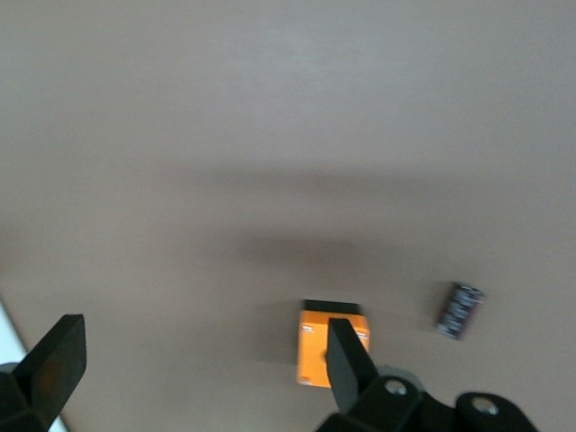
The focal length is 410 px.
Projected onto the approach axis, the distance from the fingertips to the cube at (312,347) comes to 28 centimetres.
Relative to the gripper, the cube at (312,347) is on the right.
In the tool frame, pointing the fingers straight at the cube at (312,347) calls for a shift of 10 centimetres to the right and 17 centimetres down.
